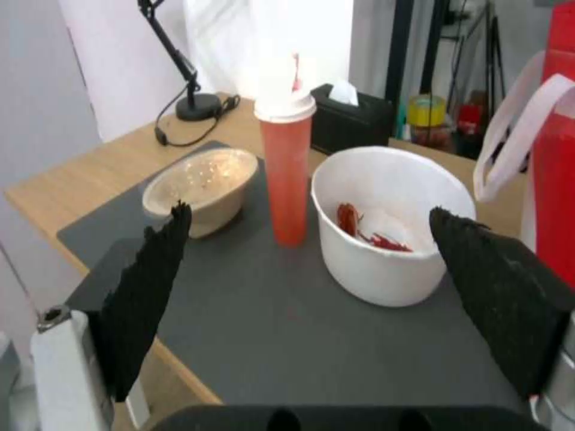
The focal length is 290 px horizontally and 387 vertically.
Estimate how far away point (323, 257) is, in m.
0.47
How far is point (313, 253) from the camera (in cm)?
49.2
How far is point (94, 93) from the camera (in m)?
1.11
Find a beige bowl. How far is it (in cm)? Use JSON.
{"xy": [200, 186], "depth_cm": 57.8}
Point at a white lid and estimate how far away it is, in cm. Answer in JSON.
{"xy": [284, 108], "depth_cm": 40.3}
